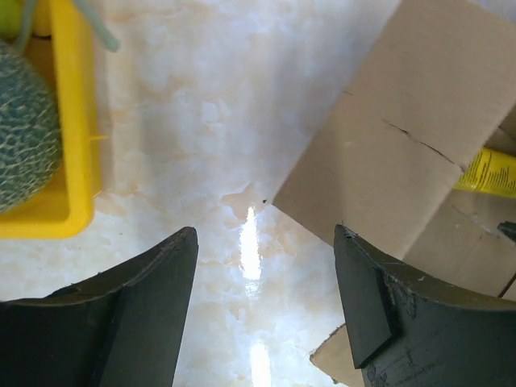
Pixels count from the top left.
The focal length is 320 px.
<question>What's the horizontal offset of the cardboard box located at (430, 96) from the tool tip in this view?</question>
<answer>Probably 8.8cm to the right.</answer>
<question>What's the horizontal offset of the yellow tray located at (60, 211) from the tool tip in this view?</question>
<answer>Probably 14.0cm to the left.</answer>
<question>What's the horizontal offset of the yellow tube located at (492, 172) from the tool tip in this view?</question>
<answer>Probably 18.8cm to the right.</answer>
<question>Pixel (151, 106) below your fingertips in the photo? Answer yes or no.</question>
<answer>No.</answer>
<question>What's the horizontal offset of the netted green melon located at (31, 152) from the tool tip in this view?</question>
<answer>Probably 12.7cm to the left.</answer>
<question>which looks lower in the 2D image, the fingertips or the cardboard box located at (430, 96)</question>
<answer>The fingertips are lower in the 2D image.</answer>
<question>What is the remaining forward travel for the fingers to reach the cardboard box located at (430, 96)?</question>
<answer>6.6cm more.</answer>
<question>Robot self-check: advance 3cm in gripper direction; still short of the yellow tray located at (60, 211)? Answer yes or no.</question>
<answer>Yes</answer>
